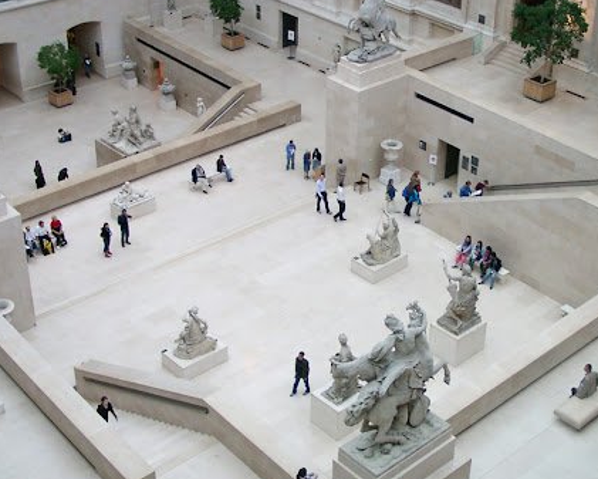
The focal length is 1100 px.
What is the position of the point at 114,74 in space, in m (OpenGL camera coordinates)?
(-7.27, 6.50, -43.27)

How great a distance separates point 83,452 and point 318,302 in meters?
9.28

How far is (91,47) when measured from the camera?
43.0 meters

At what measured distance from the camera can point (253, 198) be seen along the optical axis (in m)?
33.1

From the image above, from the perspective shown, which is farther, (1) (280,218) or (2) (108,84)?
(2) (108,84)

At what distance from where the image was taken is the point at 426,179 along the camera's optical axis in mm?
33348

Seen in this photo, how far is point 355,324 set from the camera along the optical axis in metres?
26.6

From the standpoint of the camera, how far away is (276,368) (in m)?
24.9

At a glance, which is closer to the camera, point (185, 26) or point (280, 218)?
point (280, 218)

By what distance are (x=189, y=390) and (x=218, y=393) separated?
648mm

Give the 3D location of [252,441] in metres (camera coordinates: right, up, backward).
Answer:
(-0.82, -3.53, -19.33)

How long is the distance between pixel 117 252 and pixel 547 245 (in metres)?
11.7

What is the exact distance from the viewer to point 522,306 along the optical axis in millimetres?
27942

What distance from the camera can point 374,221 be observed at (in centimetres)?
3135

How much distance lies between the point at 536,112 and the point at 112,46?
60.5 ft

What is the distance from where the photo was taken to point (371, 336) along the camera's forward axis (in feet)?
85.6

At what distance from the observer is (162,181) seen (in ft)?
111

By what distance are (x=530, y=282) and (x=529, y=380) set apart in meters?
8.03

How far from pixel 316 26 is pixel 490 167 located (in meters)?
12.2

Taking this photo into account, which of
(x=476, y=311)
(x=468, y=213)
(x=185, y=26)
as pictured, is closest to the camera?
(x=476, y=311)

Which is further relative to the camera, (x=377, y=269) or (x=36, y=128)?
(x=36, y=128)

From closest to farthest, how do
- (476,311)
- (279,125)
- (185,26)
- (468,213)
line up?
(476,311)
(468,213)
(279,125)
(185,26)

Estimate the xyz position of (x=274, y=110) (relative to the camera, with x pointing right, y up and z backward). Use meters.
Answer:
(-0.81, 4.32, -36.55)
